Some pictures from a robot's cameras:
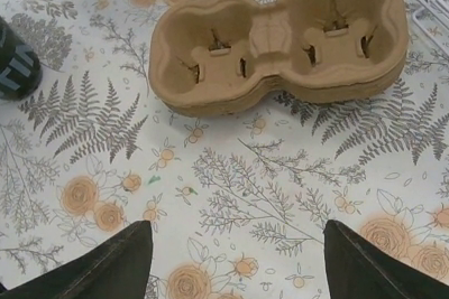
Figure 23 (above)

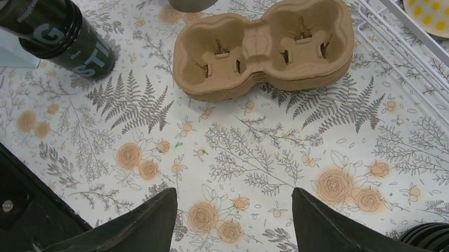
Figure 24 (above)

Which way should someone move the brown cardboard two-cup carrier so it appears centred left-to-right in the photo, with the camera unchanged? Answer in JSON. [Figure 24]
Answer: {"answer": "left"}
